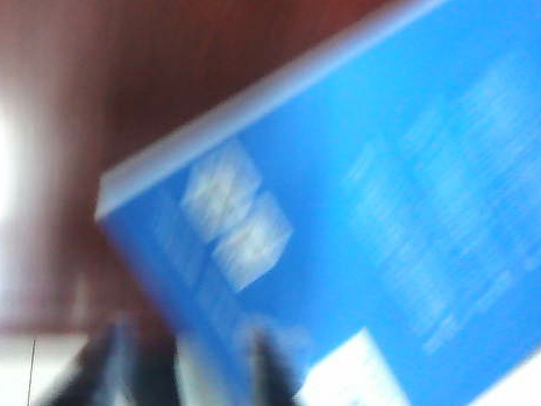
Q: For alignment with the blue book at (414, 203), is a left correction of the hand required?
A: No.
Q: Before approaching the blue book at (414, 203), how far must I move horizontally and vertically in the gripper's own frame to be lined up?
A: It's 3.3 in right and 2.2 in down in the gripper's frame.
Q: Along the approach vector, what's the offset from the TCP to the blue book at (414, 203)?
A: 4.7 in ahead.
